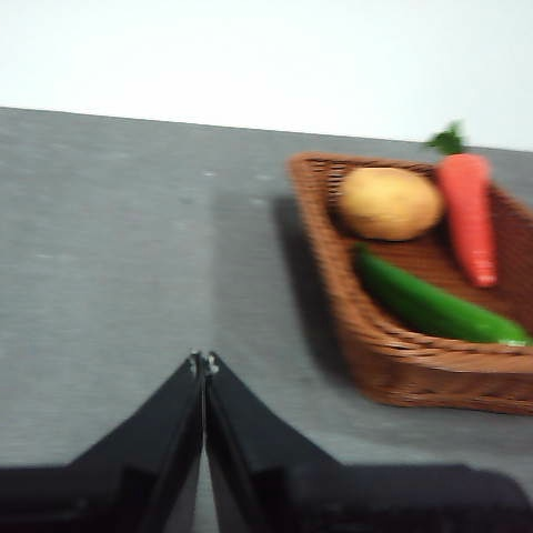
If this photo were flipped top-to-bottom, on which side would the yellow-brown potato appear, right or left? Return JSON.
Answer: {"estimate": "right"}
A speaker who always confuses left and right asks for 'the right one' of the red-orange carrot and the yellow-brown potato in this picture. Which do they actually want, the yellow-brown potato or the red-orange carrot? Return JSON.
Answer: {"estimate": "the yellow-brown potato"}
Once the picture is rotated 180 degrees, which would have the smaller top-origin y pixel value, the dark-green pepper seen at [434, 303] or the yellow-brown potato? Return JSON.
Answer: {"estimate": "the dark-green pepper"}
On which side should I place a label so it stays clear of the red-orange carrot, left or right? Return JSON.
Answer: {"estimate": "left"}
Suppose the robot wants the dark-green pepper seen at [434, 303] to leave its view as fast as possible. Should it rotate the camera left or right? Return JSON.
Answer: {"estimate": "left"}
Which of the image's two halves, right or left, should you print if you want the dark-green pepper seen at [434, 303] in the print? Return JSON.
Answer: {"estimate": "right"}
